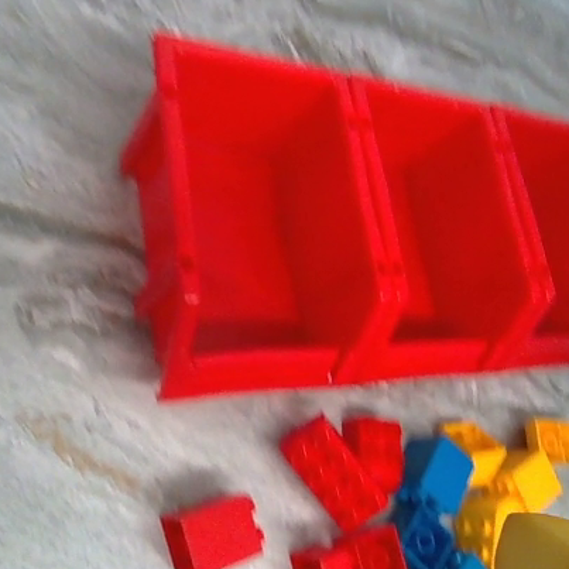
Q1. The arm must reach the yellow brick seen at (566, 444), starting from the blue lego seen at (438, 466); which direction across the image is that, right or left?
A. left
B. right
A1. B. right

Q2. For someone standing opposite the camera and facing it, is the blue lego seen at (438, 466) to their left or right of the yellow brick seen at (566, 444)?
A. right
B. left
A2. A. right

